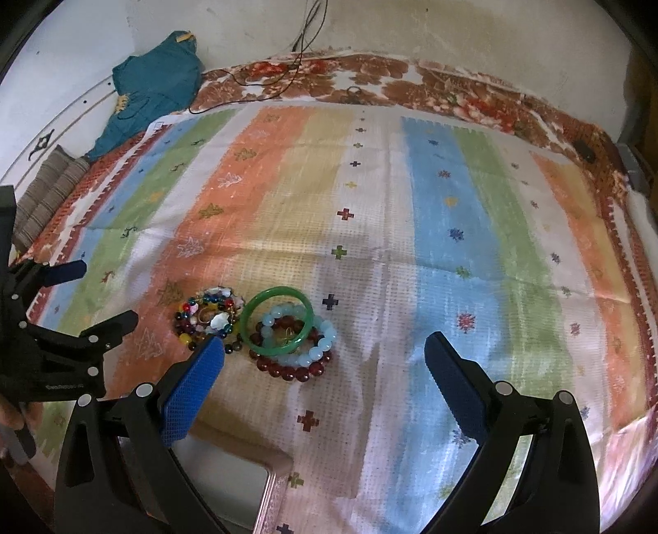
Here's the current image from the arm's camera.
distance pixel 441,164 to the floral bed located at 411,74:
16.9 inches.
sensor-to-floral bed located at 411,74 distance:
21.4 inches.
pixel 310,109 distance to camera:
19.1 inches.
